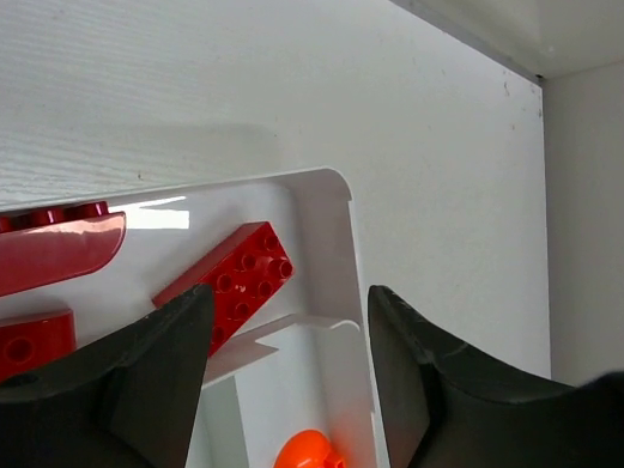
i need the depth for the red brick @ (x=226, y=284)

21.0 centimeters.

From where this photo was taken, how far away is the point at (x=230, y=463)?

21.0 centimeters.

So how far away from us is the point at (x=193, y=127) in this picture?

22.8 centimeters.

